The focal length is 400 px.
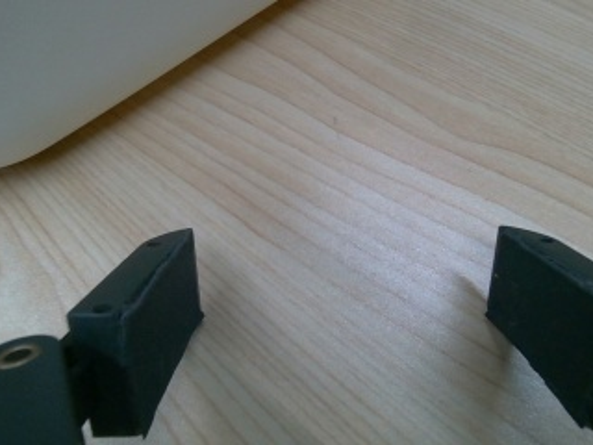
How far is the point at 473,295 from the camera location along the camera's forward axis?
0.107 meters

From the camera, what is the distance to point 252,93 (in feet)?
0.481

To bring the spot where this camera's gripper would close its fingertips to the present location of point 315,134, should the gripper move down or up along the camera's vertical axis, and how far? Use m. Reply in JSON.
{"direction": "up", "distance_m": 0.036}

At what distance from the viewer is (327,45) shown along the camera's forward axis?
6.24 inches

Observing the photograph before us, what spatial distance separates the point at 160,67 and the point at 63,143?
4.4cm

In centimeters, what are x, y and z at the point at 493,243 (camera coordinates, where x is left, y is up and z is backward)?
(-5.7, -0.6, -11.5)

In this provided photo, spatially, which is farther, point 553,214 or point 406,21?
point 406,21

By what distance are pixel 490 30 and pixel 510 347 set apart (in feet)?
0.421

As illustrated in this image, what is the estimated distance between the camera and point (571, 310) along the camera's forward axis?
64 mm

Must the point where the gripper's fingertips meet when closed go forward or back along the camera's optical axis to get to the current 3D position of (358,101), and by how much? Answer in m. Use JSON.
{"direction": "forward", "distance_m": 0.031}

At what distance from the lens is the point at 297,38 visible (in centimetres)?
16.1

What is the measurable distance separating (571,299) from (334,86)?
0.109 metres

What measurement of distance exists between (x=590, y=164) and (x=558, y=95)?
0.031 metres

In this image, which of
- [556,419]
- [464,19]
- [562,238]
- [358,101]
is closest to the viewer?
[556,419]

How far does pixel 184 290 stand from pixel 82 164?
7.6 centimetres

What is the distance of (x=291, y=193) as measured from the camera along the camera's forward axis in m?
0.125

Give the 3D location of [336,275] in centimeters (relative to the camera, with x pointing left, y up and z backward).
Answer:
(-1.1, -1.5, -11.2)

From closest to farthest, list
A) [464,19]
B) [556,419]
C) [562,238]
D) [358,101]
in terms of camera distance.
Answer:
[556,419] < [562,238] < [358,101] < [464,19]

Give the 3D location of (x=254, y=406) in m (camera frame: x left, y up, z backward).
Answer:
(0.010, -0.044, -0.096)

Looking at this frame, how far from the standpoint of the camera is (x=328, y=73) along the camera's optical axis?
5.94 inches

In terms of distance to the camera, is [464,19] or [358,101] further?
[464,19]

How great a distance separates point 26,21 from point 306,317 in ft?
0.297

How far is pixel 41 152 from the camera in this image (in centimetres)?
13.6

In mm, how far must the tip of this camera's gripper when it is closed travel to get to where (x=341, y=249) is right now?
4

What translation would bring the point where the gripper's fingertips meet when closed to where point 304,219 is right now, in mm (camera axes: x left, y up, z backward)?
(10, 7, -8)

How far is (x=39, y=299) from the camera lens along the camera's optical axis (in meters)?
0.110
